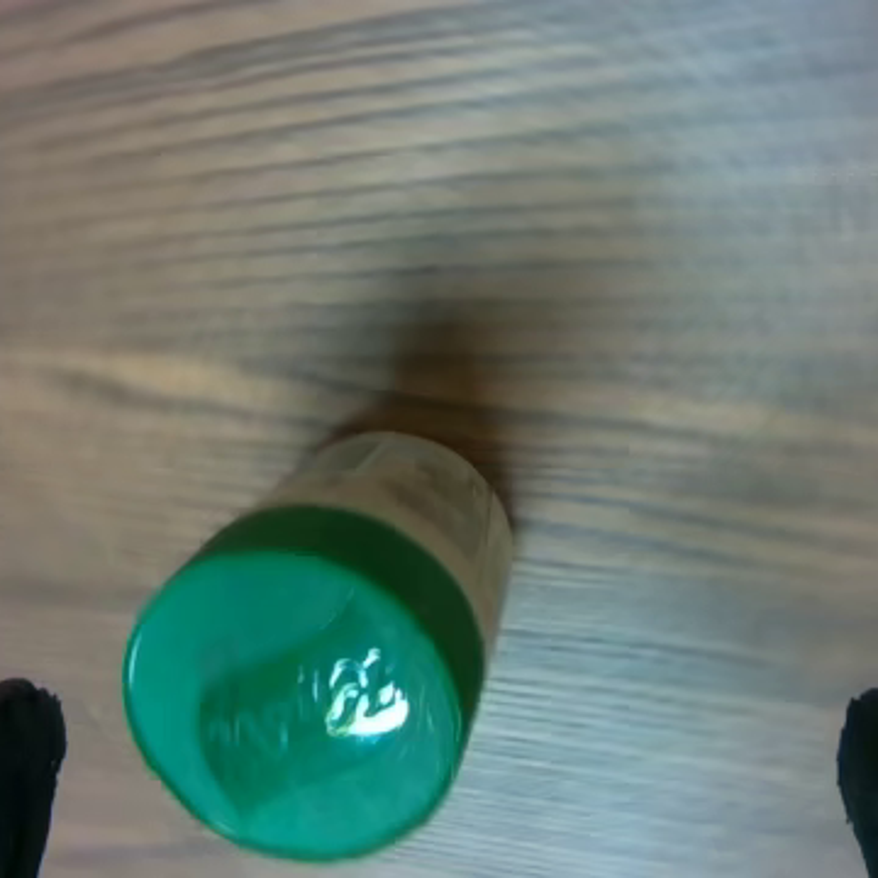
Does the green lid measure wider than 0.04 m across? Yes.
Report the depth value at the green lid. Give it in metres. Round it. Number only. 0.13
